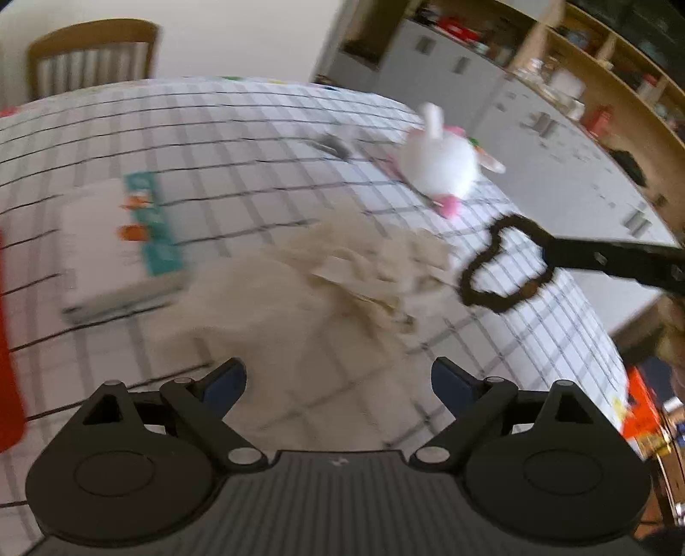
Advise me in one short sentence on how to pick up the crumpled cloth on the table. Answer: Pinch a raised fold of the cloth and lift it gently.
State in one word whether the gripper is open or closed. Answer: Open
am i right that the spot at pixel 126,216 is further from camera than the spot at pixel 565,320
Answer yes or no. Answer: no
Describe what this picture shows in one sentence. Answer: A black gripper with two separated fingertips faces a table with a checked covering, on which lie a crumpled cream cloth, a boxy white and teal item and a rounded white and pink object, with cabinets and a wooden chair in the background.
